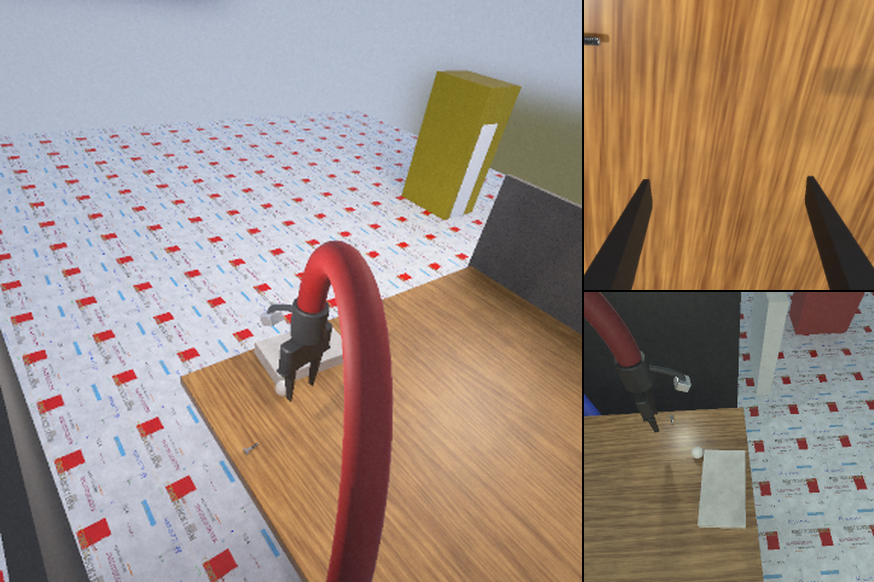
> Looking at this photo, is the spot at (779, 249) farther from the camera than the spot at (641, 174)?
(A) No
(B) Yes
B
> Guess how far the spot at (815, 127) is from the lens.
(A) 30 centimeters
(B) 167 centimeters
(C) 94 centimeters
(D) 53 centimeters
A
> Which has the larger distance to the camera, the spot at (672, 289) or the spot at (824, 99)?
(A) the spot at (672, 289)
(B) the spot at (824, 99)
A
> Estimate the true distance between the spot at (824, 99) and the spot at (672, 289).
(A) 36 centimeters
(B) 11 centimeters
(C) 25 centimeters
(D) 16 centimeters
C
